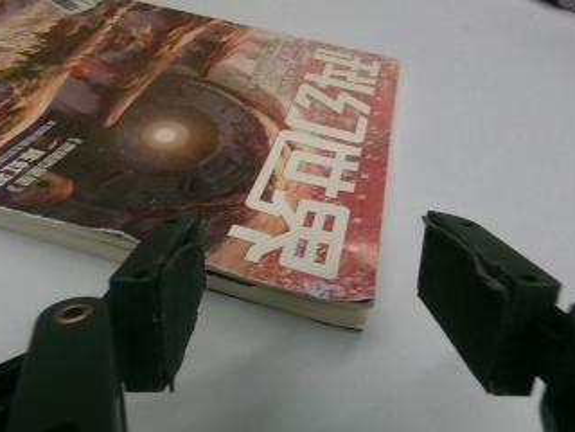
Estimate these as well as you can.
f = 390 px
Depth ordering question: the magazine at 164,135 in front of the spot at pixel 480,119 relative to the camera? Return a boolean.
True
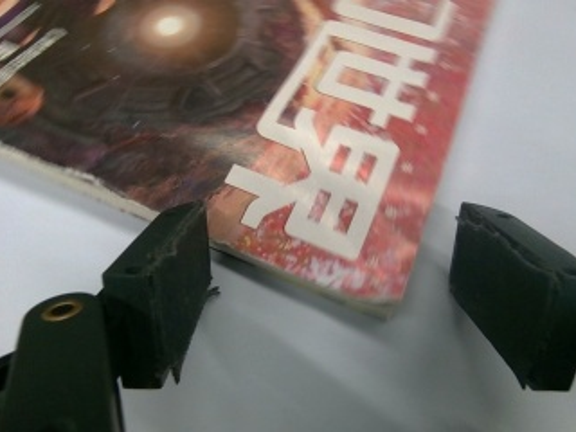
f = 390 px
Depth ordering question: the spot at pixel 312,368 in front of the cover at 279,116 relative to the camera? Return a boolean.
True
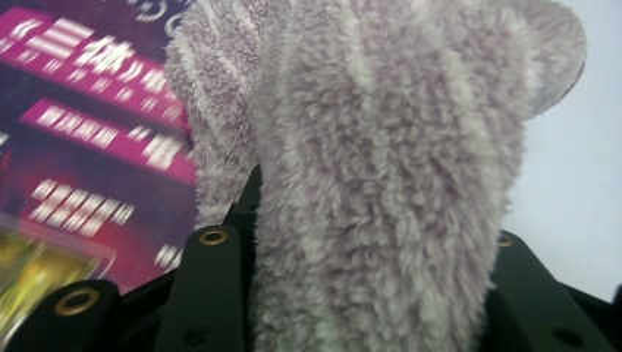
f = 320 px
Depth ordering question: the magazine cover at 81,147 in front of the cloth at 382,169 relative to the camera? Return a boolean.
False
